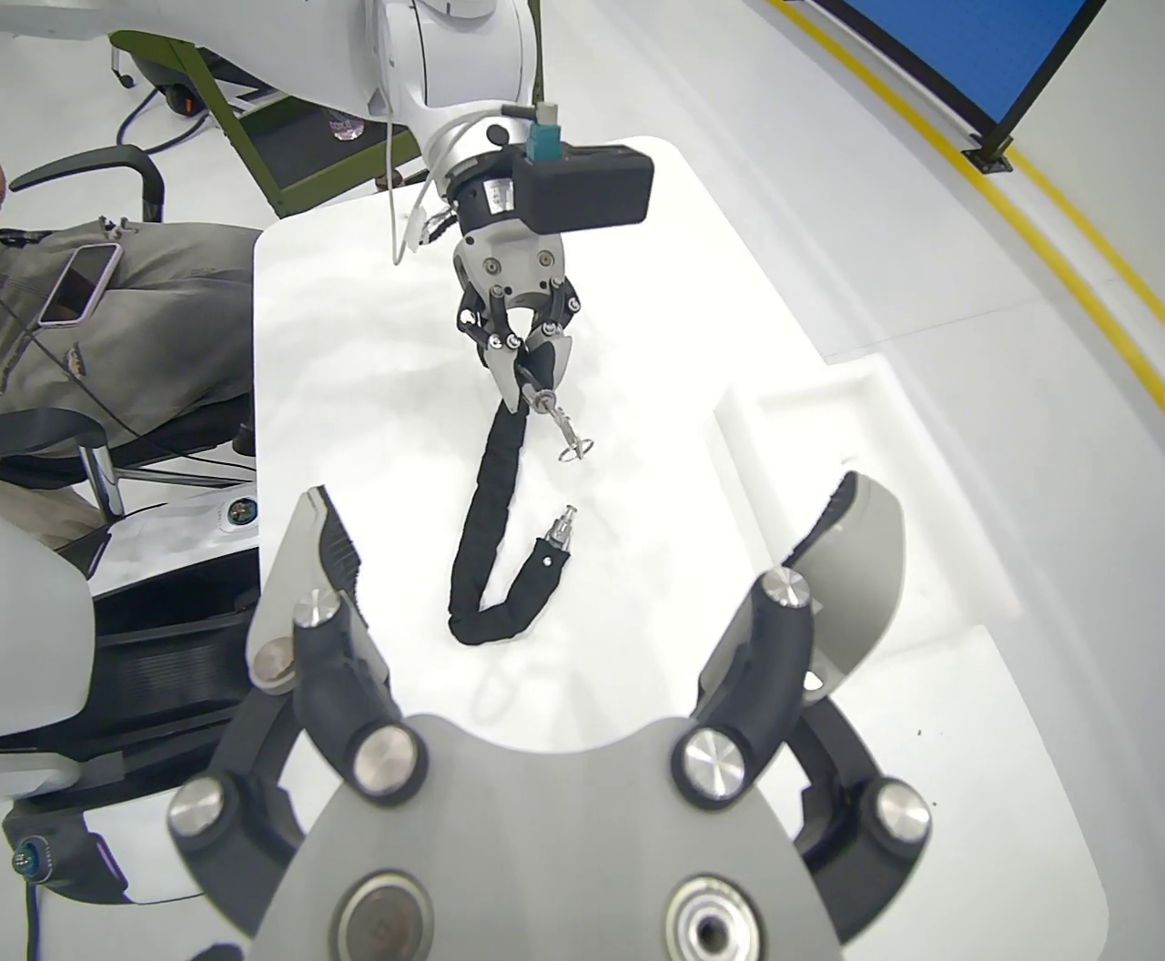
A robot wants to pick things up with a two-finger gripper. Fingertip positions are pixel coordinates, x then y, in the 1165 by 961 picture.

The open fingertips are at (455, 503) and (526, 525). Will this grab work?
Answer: Yes

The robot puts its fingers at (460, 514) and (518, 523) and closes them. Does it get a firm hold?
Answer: Yes

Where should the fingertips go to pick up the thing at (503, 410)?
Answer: [[461, 510], [520, 520]]

